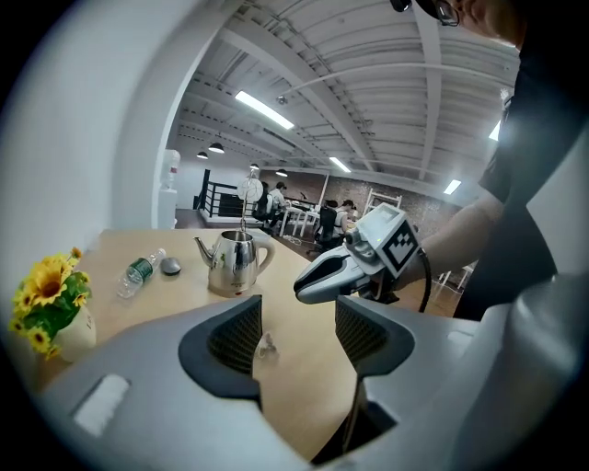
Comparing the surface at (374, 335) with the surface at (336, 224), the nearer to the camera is the surface at (374, 335).
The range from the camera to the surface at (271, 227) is 353 centimeters.
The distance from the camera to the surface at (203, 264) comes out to 46 centimeters.
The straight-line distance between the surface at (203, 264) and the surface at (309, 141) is 456 centimeters.
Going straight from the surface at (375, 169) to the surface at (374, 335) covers 516 centimeters.
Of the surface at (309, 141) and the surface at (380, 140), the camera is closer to the surface at (380, 140).
